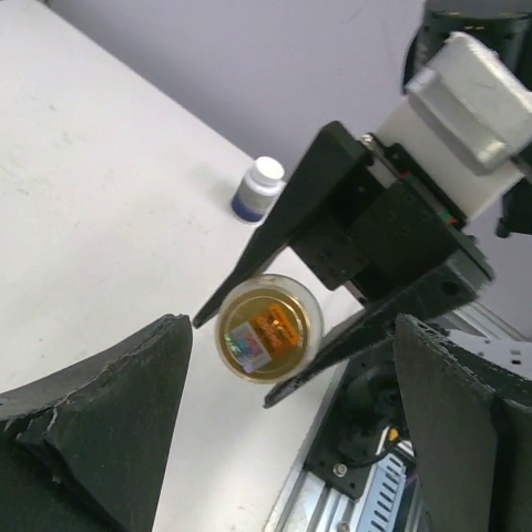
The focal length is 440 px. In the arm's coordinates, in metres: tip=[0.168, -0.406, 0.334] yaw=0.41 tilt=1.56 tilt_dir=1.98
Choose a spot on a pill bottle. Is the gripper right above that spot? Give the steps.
Pill bottle: at (270, 320)
Spot straight below the gripper: (256, 360)
Offset right in the image ≈ 0.001 m
Offset up in the image ≈ 0.013 m
Image right, in the arm's axes = (cos(yaw), sin(yaw)) = (cos(0.41), sin(0.41)) = (0.917, 0.399)
Image up, in the arm's axes = (-sin(yaw), cos(yaw)) = (-0.399, 0.917)
Move = offset right × image right + offset up × image up = 0.001 × (0.917, 0.399) + 0.013 × (-0.399, 0.917) = (-0.004, 0.012) m
Target = tip + move = (0.168, -0.406) + (-0.004, 0.012) = (0.164, -0.394) m
Distance to move = √((-0.004)² + 0.012²) = 0.013 m
Lined up (within 0.02 m)? 0.013 < 0.02, so yes
